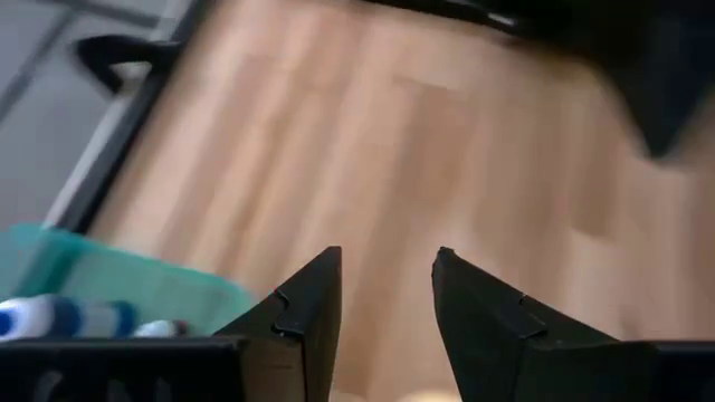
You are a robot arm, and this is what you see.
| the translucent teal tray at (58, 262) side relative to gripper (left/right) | Left. |
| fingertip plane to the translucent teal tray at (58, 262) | 17.0 centimetres. |
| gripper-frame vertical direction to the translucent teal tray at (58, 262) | Down. |
